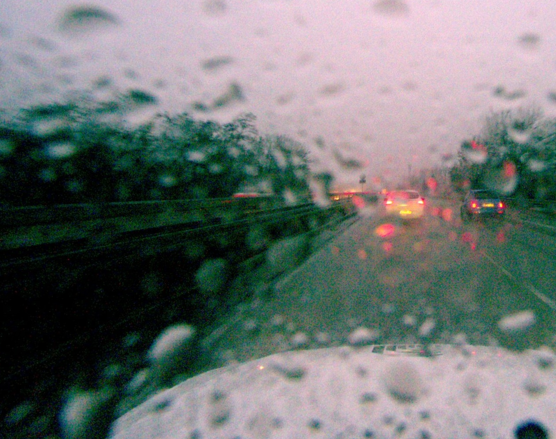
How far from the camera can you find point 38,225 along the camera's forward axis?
17.9 ft

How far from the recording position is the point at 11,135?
28916 mm

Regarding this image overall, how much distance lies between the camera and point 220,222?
1030 centimetres

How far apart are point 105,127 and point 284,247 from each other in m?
28.4

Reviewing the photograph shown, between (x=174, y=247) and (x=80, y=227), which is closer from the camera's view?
(x=80, y=227)

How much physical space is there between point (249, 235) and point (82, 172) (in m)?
22.4

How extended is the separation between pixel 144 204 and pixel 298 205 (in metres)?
10.9

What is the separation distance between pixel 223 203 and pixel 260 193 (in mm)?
26154

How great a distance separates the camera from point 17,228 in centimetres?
533

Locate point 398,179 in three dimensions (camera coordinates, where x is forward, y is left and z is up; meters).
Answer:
(16.57, -4.87, 1.59)

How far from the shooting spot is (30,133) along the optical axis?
2975cm

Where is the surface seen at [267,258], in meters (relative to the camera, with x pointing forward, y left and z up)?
(10.00, 0.13, -0.85)

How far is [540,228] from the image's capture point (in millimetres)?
15394

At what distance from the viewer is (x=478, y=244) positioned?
53.8ft

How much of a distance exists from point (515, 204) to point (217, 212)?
12269mm

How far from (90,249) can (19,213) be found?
4.04 ft

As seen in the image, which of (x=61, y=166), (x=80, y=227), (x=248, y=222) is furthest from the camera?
(x=61, y=166)

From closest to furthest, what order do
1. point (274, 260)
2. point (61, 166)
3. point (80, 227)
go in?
point (80, 227) < point (274, 260) < point (61, 166)

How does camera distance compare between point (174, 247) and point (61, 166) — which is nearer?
point (174, 247)

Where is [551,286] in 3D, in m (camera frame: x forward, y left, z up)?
(5.71, -4.12, -1.06)

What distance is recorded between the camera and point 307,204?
63.5 ft

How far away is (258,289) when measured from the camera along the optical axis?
7.02m

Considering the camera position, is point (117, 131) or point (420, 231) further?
point (117, 131)
